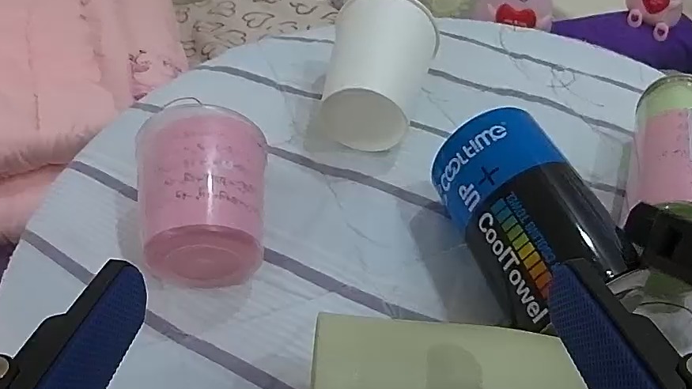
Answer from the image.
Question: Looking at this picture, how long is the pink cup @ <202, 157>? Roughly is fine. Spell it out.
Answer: Nine centimetres.

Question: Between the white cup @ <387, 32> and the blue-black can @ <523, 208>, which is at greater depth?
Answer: The white cup.

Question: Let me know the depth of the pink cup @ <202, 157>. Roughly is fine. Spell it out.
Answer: Twenty-one centimetres.

